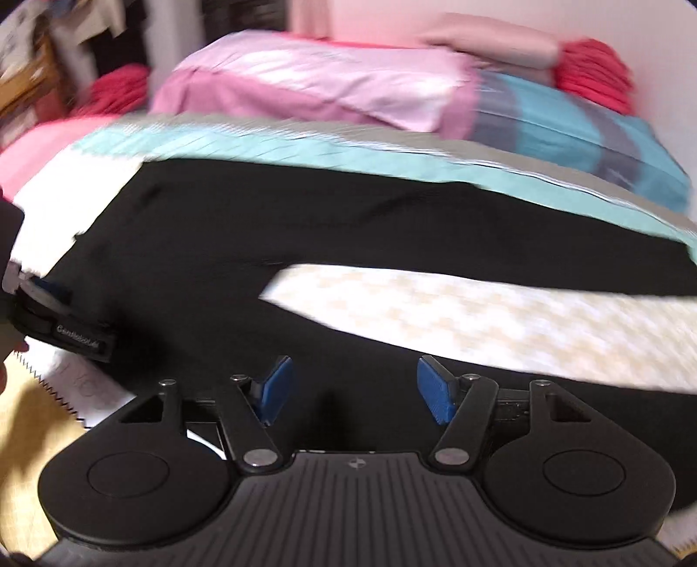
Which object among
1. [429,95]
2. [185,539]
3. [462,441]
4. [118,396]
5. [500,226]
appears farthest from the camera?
[429,95]

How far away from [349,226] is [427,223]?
6.8 centimetres

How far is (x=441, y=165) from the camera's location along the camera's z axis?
335 millimetres

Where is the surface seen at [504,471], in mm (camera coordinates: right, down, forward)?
(29, 35, 50)

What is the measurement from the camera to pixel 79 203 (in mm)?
302

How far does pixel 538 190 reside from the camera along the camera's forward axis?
1.025 feet

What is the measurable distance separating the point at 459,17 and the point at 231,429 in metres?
1.382

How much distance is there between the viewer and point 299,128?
381 mm

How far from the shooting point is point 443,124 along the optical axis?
780mm

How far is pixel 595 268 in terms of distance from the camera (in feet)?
0.779

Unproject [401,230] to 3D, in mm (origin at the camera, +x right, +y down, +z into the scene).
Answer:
(43, -48, 272)

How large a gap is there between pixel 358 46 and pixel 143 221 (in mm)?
1099

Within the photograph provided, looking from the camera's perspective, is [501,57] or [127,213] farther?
[501,57]

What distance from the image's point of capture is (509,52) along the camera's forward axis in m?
0.798

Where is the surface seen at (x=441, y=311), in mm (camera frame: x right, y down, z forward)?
(61, 17, 215)

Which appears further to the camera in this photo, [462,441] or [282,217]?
[282,217]

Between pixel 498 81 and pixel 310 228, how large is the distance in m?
0.871

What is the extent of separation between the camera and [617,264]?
24.0 cm

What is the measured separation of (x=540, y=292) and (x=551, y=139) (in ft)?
2.432

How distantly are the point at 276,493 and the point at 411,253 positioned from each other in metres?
0.224

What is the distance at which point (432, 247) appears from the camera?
10.17 inches

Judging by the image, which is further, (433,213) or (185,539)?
(433,213)

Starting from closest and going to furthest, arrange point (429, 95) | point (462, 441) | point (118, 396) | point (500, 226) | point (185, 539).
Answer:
point (185, 539) < point (462, 441) < point (118, 396) < point (500, 226) < point (429, 95)
